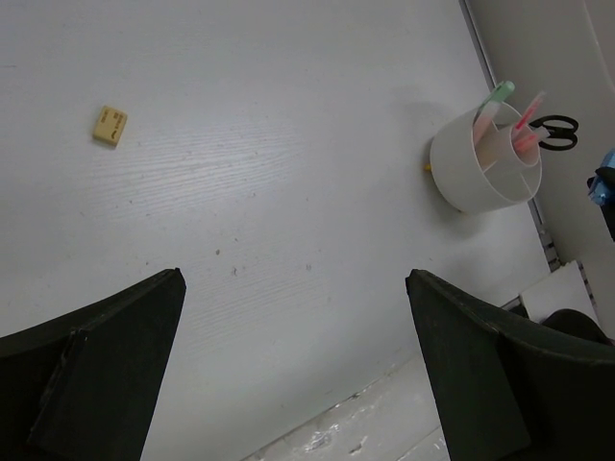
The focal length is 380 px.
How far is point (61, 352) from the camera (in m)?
0.078
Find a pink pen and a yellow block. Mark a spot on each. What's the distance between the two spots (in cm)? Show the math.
Pink pen: pixel (534, 105), depth ≈ 45.9 cm
Yellow block: pixel (111, 119), depth ≈ 36.0 cm
Difference across the image ≈ 47.1 cm
Depth difference = 45.9 - 36.0 = 9.9 cm
Total distance = √(difference across the image² + depth difference²) = √(47.1² + 9.9²) = 48.1 cm
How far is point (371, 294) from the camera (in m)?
0.480
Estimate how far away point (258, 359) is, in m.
0.397
